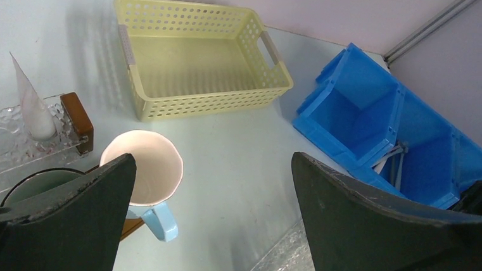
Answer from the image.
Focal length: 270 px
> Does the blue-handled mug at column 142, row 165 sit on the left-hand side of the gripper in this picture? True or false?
True
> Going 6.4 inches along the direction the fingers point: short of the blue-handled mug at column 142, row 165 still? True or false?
False
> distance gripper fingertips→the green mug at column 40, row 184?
8.4 inches
